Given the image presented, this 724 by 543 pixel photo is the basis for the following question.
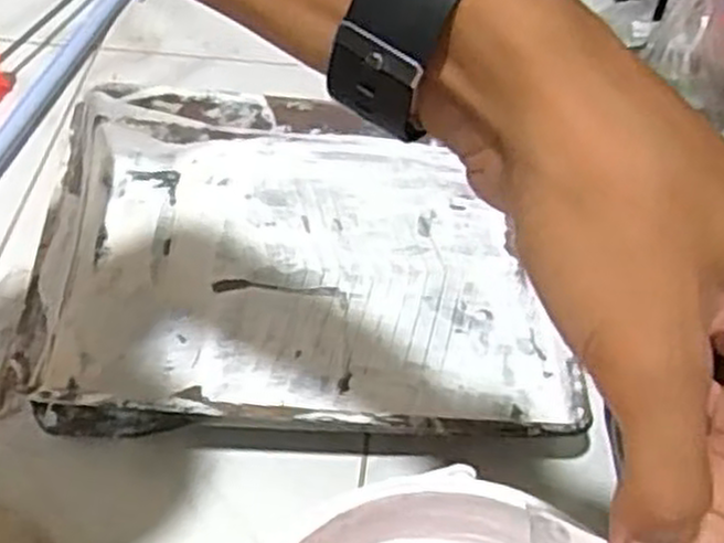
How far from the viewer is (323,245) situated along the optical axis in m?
0.640

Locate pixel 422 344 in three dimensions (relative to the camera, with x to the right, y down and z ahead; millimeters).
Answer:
(40, 50, 586)

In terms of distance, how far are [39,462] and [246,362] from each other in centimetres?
15.0

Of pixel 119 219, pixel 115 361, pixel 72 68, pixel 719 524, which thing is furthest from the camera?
pixel 72 68

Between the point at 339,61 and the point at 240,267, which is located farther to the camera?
the point at 240,267

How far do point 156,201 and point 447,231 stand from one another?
0.774ft

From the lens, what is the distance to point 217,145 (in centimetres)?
69.7

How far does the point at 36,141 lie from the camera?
72.2 cm

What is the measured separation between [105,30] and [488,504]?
2.168 ft

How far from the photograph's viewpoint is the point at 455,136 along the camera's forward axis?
22.7 cm

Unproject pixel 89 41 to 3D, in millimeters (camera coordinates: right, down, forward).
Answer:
(-269, -228, 832)

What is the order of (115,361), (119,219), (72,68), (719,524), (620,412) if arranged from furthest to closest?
1. (72,68)
2. (119,219)
3. (115,361)
4. (719,524)
5. (620,412)

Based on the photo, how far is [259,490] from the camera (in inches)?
21.24

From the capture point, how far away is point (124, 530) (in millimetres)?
521

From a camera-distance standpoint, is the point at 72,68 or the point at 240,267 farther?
the point at 72,68

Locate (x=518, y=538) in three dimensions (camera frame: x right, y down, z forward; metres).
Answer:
(0.067, 0.115, 0.375)

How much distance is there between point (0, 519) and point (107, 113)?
0.324 metres

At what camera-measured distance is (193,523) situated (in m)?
0.528

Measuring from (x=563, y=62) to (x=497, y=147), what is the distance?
0.088 ft

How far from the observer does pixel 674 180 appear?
187 mm

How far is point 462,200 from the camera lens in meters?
0.679

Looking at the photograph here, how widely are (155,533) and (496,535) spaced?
0.239m

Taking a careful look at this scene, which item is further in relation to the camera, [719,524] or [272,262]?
[272,262]
